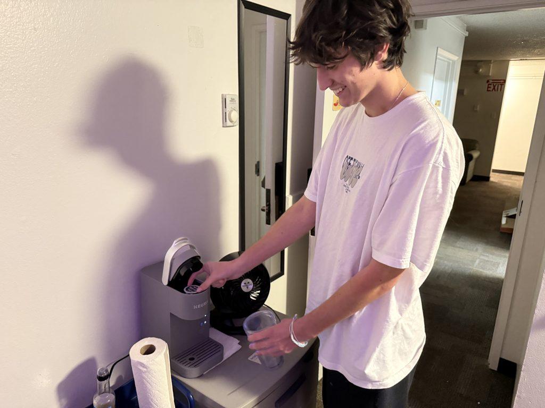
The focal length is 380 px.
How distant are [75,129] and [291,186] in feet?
3.48

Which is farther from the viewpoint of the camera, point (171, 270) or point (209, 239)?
point (209, 239)

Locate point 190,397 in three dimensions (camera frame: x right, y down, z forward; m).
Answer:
(-0.22, 0.53, 1.04)

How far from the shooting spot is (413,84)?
3.03 m

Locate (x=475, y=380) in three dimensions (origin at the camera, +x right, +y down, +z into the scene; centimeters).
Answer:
(115, 101, 217)

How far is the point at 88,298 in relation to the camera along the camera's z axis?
1.06 m

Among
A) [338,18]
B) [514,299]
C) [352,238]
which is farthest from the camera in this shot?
[514,299]

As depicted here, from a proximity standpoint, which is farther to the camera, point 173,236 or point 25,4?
point 173,236

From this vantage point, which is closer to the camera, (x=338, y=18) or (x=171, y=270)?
(x=338, y=18)

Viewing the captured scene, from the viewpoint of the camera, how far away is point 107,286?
3.63 feet

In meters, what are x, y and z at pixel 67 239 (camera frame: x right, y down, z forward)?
(-0.53, 0.09, 0.98)

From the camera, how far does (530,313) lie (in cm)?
204

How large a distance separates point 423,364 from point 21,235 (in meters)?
2.23

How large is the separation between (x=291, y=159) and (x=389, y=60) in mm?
966

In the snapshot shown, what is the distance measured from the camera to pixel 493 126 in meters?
7.35

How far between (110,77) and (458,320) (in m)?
2.73

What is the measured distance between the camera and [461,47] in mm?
4582

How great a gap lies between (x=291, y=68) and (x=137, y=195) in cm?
89

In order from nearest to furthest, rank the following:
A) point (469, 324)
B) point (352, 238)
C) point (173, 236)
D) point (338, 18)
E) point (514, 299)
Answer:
1. point (338, 18)
2. point (352, 238)
3. point (173, 236)
4. point (514, 299)
5. point (469, 324)

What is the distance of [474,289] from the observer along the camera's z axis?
315cm

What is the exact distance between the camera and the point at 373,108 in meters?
0.92

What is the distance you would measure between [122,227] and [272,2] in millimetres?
1013

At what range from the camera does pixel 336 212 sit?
987 millimetres
